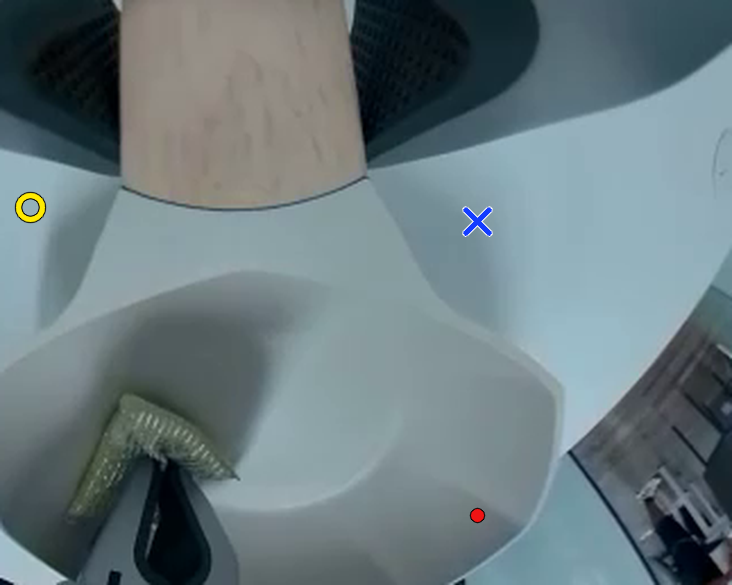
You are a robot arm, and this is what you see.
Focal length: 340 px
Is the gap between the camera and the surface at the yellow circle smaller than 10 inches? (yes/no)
yes
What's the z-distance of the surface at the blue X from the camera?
8.1 inches
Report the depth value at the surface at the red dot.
8.2 inches
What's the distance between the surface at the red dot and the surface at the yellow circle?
13.3 inches
